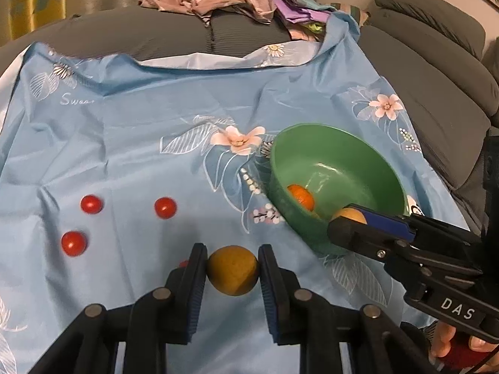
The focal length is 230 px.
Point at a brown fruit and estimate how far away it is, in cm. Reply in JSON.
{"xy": [232, 270], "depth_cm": 10.3}
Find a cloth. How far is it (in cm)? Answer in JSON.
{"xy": [159, 143], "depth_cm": 31.8}
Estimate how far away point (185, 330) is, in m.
0.06
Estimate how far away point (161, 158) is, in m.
0.32
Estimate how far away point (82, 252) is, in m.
0.22
